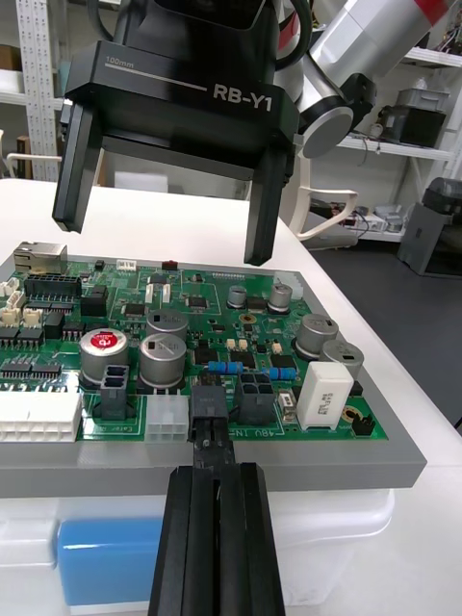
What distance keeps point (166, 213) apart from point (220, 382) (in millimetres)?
788

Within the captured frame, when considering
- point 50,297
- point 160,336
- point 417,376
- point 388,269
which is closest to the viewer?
point 160,336

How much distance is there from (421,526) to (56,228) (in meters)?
0.709

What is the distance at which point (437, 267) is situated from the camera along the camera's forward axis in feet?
10.853

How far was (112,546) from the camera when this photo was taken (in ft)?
0.467

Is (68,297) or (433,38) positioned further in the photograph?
(433,38)

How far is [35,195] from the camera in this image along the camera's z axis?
2.876 ft

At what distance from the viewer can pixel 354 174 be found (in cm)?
346.6

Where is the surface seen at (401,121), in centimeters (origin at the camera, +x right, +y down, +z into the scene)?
(137.9, -146.6, 296.5)

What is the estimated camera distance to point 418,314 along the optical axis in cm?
251.0

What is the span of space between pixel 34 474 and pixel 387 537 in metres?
0.260

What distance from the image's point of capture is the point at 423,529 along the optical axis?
277mm

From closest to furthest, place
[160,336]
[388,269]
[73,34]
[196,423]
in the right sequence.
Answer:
[196,423] < [160,336] < [73,34] < [388,269]

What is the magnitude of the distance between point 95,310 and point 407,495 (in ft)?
0.932

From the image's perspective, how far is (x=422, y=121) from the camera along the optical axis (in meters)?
2.969

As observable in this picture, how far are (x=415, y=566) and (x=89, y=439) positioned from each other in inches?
9.97

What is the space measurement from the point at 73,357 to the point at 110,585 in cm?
9.6

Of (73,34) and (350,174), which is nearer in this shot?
(73,34)

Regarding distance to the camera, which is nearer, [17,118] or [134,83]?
[134,83]

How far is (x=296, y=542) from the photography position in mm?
169

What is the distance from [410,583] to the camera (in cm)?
24.4

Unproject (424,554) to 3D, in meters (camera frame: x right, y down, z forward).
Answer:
(0.138, 0.174, 0.261)

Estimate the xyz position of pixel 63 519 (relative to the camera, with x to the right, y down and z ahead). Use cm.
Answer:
(-6.4, 8.3, 14.5)
